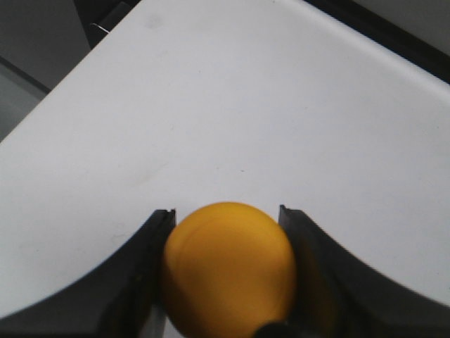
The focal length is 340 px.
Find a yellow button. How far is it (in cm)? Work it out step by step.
Location: (228, 279)
Edges: (162, 270), (295, 270)
Span in pixels = 295 - 162 = 133 px
True span ~ 3.8 cm
Distance from the camera = focal length * true span / span in pixels = 340 * 3.8 / 133 = 9.7 cm
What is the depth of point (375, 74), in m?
0.217
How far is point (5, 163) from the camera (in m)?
0.168
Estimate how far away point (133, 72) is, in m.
0.196
